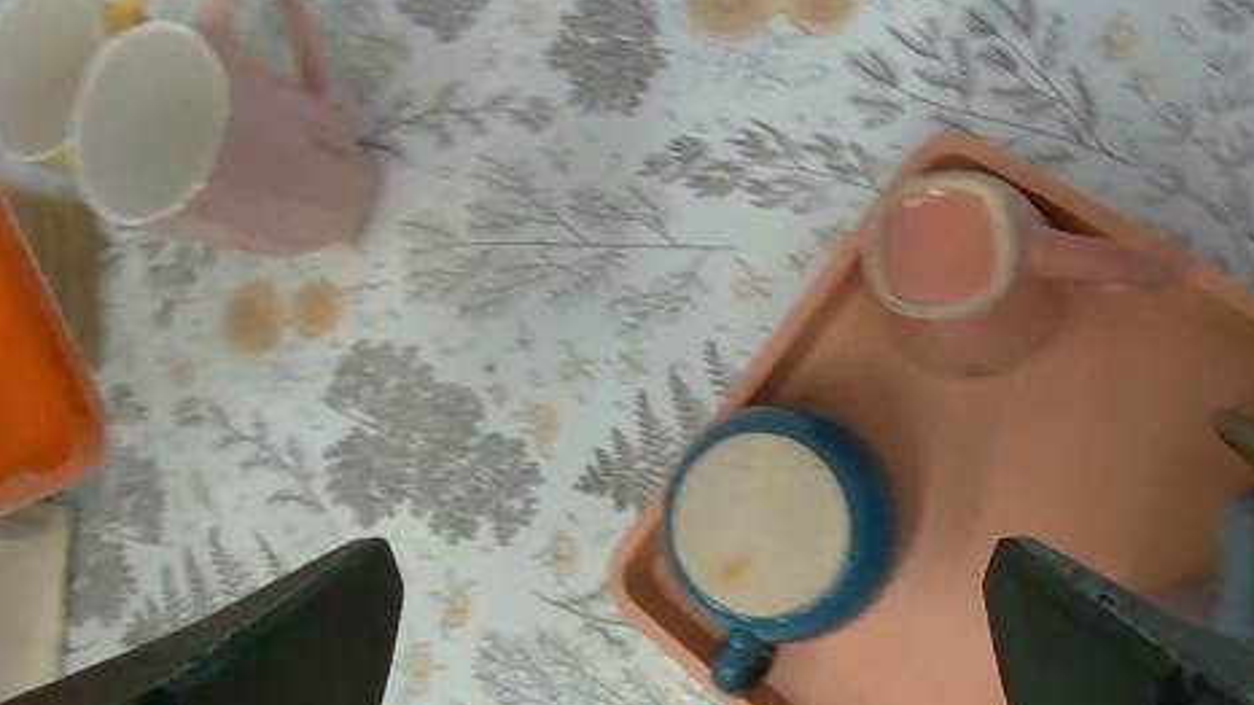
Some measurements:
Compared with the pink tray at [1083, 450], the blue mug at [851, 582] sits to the left in the photo.
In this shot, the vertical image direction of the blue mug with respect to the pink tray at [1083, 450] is down.
